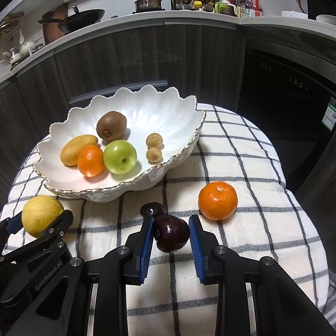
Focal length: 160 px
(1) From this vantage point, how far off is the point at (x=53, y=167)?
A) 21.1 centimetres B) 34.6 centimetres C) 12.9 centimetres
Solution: A)
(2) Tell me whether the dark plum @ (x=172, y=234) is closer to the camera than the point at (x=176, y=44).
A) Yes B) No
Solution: A)
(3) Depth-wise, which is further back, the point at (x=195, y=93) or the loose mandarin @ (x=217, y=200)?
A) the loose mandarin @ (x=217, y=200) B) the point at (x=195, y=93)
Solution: B)
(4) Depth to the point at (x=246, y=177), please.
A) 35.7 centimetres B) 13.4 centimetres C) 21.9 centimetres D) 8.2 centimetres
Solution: C)
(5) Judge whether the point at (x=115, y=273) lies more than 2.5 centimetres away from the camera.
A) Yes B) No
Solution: A)
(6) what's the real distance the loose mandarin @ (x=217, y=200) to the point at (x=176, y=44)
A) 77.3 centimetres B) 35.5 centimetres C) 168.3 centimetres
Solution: A)
